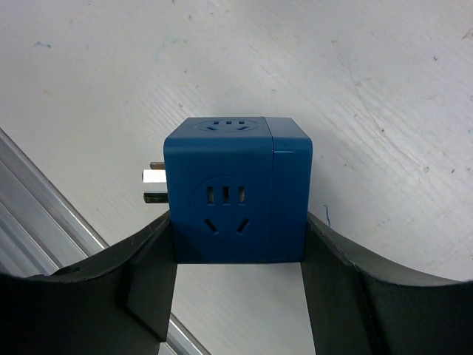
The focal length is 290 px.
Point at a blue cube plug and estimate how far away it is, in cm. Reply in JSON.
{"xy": [239, 171], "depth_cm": 11.3}
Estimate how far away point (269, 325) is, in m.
0.206
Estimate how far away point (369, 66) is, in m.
0.175
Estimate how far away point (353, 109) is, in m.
0.179
